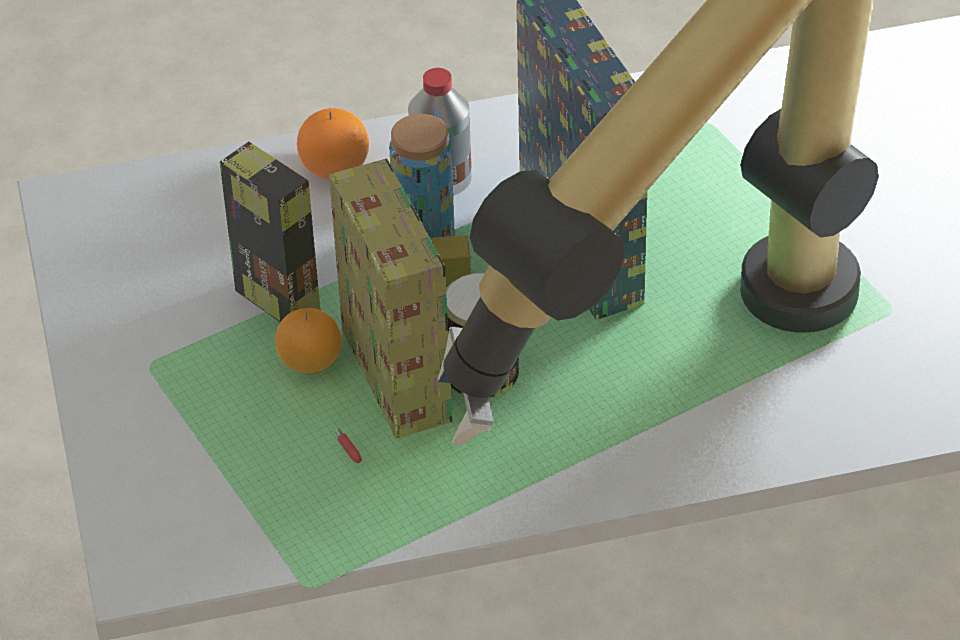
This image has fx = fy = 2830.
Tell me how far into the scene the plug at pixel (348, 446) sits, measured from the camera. 275 cm
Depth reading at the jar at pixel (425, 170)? 285 cm
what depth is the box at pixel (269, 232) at 279 cm
